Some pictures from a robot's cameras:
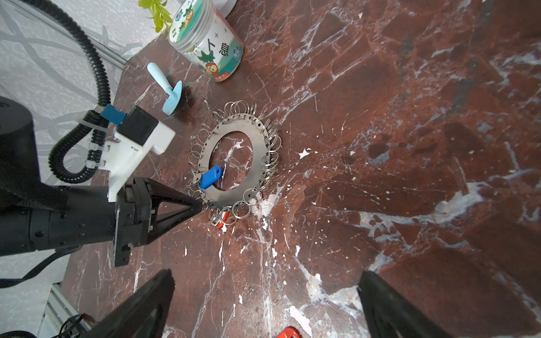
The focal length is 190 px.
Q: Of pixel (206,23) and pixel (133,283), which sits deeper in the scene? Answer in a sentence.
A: That would be pixel (133,283).
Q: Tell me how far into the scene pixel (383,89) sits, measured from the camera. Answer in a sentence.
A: The depth is 19.1 cm.
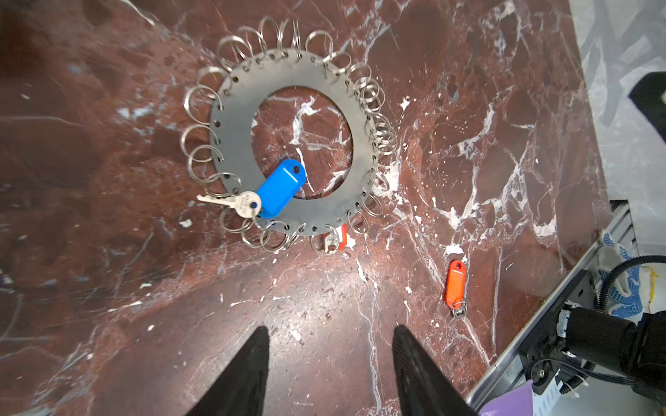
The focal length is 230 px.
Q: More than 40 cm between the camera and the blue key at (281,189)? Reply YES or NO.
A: NO
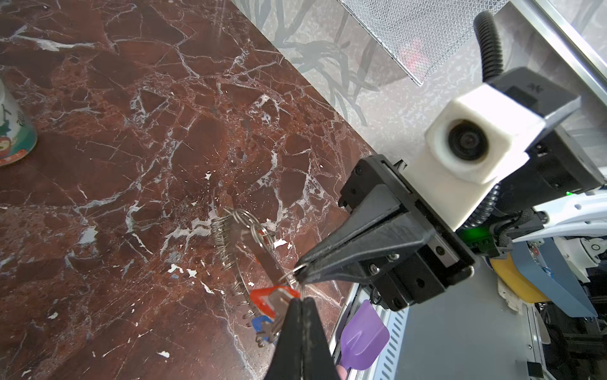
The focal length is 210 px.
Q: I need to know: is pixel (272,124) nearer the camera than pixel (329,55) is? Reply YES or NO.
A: YES
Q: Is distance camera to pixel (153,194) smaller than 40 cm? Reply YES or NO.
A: YES
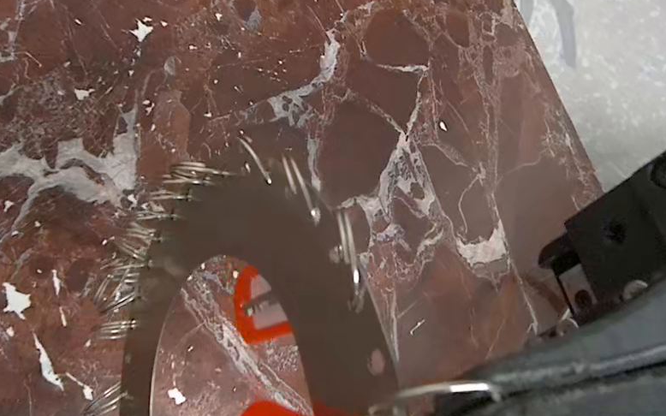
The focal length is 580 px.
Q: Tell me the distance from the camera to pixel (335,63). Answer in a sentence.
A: It's 39.3 cm away.
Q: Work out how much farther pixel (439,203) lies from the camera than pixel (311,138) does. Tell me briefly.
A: Something like 6.3 cm.
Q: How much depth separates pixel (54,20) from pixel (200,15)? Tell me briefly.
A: Roughly 5.6 cm farther from the camera.
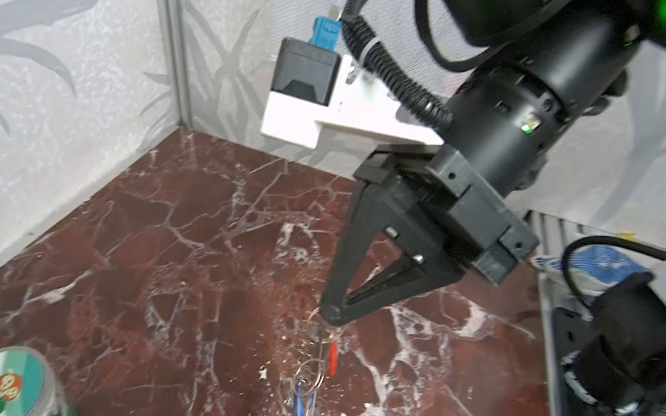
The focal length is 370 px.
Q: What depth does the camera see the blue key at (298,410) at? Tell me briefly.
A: 38.2 cm from the camera.
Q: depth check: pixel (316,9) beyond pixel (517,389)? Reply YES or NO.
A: YES
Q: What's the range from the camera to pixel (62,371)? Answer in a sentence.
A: I'd estimate 36.6 cm.
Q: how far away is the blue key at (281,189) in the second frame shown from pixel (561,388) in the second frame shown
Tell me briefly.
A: About 49.6 cm.
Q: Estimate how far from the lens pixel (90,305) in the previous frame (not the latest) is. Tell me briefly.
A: 26.1 cm from the camera.
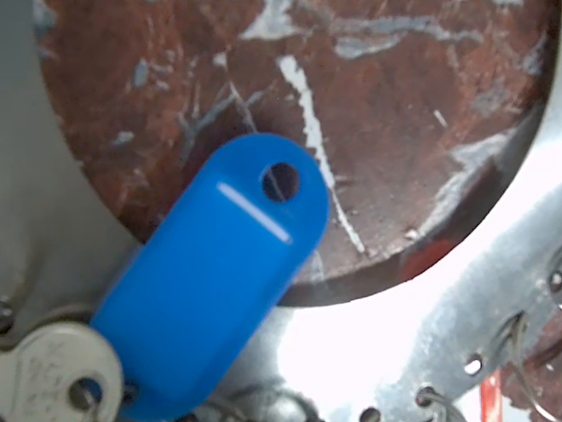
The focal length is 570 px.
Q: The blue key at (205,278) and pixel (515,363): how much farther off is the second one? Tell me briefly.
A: Roughly 2.0 cm farther from the camera.
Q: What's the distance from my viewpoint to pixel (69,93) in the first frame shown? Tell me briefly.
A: Roughly 62.2 cm from the viewpoint.
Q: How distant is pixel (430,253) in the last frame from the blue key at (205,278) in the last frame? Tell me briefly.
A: Approximately 4.4 cm.
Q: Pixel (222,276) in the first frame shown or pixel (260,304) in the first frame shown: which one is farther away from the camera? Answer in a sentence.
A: Pixel (222,276) in the first frame shown is more distant.
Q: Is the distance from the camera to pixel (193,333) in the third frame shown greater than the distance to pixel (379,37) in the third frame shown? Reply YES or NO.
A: NO
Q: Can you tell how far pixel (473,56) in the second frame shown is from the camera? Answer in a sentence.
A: I'd say 28.2 cm.
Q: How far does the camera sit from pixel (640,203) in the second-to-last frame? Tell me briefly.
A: Somewhere near 68.1 cm.
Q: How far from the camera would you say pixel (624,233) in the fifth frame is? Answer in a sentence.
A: Pixel (624,233) in the fifth frame sits about 71.3 cm away.
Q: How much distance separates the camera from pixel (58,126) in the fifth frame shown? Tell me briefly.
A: Estimated at 53.6 cm.
